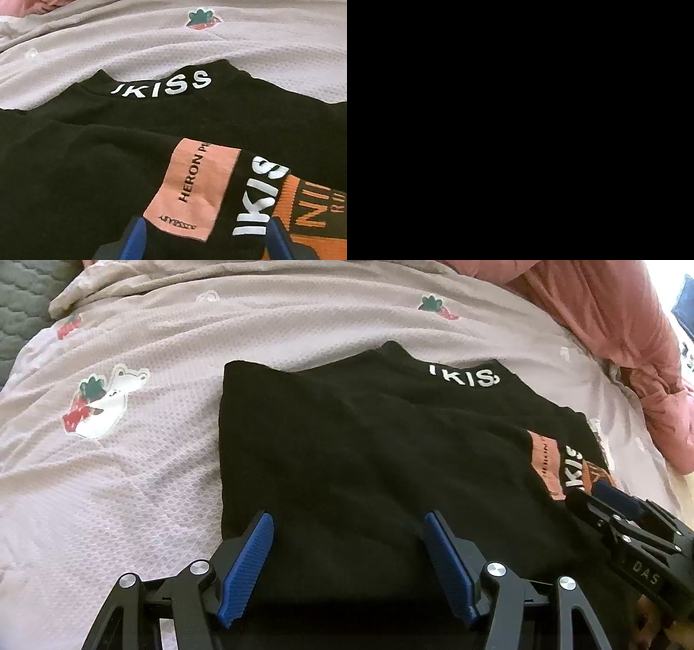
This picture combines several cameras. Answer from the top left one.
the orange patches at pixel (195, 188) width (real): 4 cm
